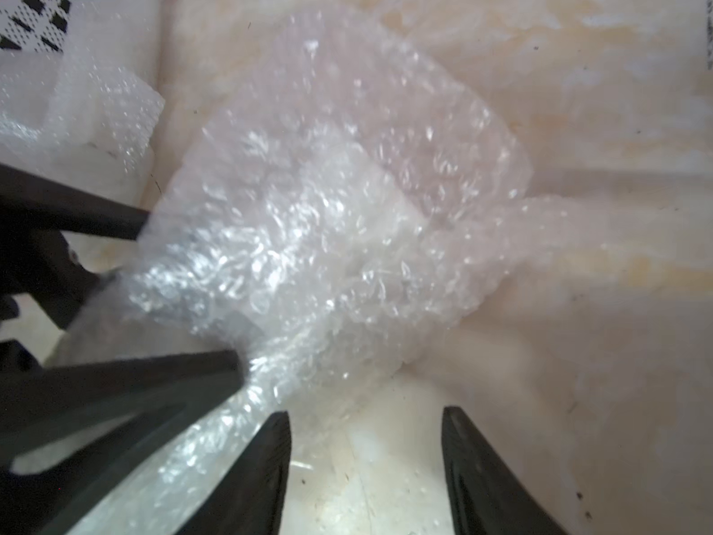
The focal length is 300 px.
What's the z-distance of the surface at (259, 408) from the camera? (Unit: meters) Answer in JSON.

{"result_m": 0.101}

What's the z-distance of the surface at (203, 492) from the camera? (Unit: meters) Answer in JSON.

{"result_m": 0.106}

What's the z-distance of the surface at (10, 350) from the camera? (Unit: meters) Answer in JSON.

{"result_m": 0.111}

What's the z-distance of the surface at (631, 376) from the camera? (Unit: meters) Answer in JSON.

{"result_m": 0.108}

What's the z-distance of the surface at (64, 406) from the camera? (Unit: meters) Answer in JSON.

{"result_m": 0.069}

What's the z-distance of the surface at (575, 93) from the camera? (Unit: meters) Answer in JSON.

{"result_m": 0.141}

